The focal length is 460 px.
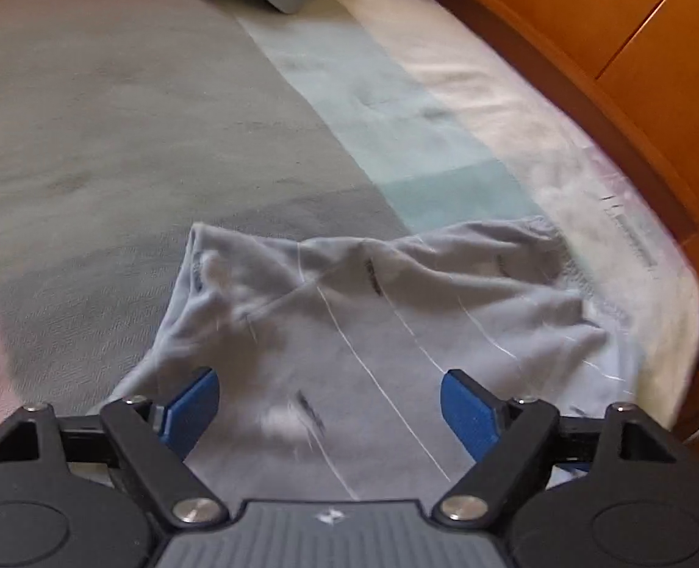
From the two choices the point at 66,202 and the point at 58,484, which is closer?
the point at 58,484

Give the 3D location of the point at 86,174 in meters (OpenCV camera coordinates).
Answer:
(-0.140, -0.058, 0.210)

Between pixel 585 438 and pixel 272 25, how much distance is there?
1.420 feet

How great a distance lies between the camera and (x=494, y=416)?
110mm

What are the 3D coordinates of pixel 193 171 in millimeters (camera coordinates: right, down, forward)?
(-89, -64, 242)

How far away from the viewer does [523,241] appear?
310 millimetres

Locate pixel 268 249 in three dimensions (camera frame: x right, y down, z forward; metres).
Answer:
(-0.040, -0.017, 0.222)

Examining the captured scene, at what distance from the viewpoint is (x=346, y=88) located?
1.210 ft

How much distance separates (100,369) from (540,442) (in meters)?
0.16

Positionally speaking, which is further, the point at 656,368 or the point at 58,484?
the point at 656,368

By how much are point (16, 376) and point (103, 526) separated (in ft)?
0.44

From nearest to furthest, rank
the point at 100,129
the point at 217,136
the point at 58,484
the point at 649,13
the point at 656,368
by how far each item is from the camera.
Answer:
the point at 58,484, the point at 100,129, the point at 217,136, the point at 656,368, the point at 649,13

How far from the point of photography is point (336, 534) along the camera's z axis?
0.06m

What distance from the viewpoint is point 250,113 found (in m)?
0.29

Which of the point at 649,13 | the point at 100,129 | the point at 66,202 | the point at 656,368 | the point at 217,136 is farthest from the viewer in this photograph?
the point at 649,13

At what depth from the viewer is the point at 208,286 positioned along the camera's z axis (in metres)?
0.19

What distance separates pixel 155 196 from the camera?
0.22 m

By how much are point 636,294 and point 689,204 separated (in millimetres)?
272

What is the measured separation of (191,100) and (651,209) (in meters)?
0.63

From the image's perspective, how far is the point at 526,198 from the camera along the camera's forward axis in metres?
0.39

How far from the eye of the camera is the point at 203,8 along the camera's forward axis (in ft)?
1.17

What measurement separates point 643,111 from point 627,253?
0.29 metres

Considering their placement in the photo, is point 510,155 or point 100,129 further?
point 510,155
